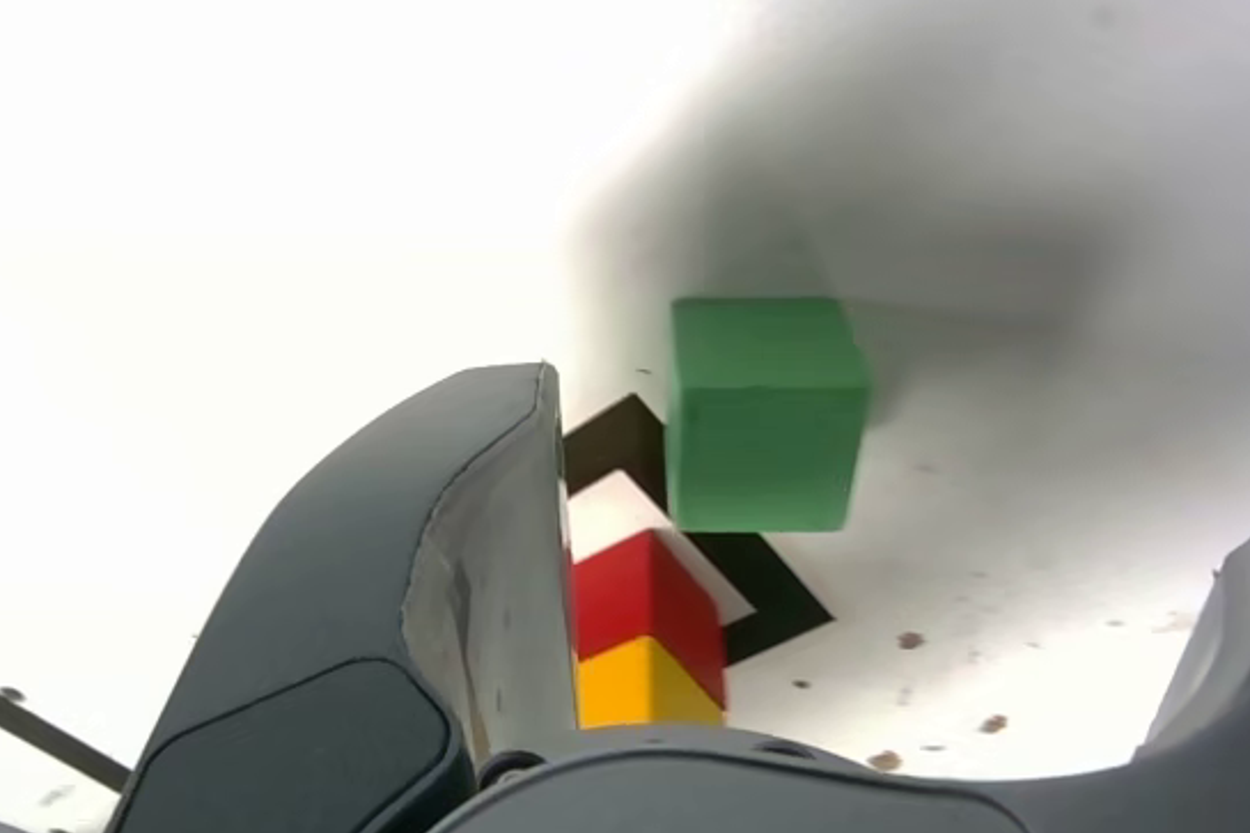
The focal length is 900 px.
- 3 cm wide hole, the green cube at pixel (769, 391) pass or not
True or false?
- false
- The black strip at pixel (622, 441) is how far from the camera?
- ~0.243 m
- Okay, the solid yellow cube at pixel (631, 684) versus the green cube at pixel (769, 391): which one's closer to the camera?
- the green cube
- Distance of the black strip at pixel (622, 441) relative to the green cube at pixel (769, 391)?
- ~0.065 m
